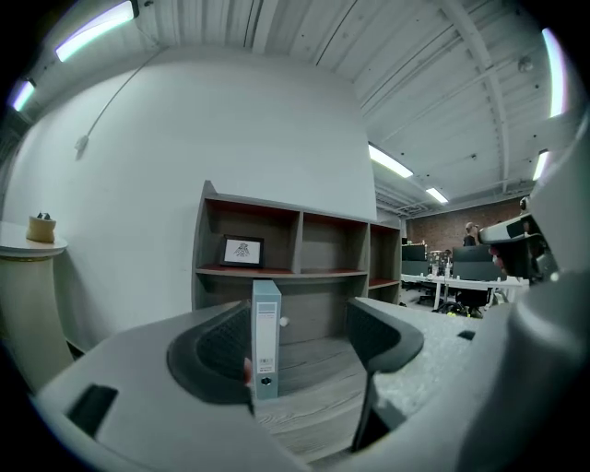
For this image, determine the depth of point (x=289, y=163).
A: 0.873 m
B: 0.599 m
B
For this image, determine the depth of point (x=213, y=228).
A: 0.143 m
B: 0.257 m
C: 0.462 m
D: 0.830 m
C
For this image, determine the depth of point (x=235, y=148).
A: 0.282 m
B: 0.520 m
B
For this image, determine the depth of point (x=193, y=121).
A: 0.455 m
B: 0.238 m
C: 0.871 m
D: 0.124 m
A
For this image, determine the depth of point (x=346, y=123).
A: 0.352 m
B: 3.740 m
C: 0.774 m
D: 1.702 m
C
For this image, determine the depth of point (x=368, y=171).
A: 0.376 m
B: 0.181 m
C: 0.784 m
C
